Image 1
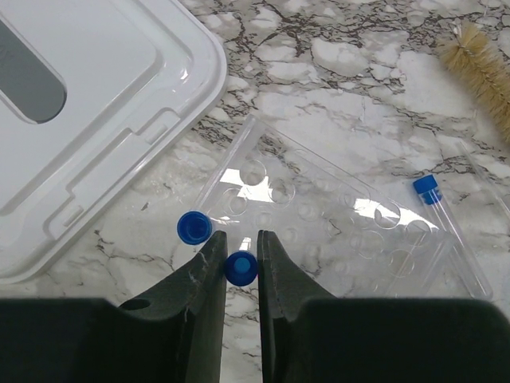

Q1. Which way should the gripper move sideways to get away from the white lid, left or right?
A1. right

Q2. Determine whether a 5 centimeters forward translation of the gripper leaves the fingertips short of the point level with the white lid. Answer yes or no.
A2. yes

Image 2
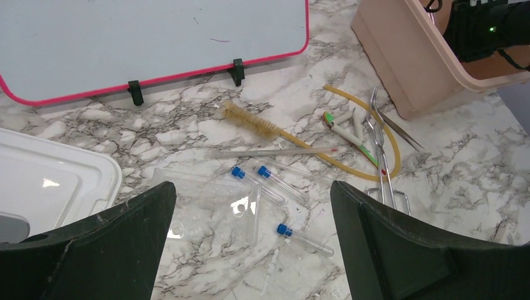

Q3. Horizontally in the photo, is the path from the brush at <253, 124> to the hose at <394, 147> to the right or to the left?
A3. right

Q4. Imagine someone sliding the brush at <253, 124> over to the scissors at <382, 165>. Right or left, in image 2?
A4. right

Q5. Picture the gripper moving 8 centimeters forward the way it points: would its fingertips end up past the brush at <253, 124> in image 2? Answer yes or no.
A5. no

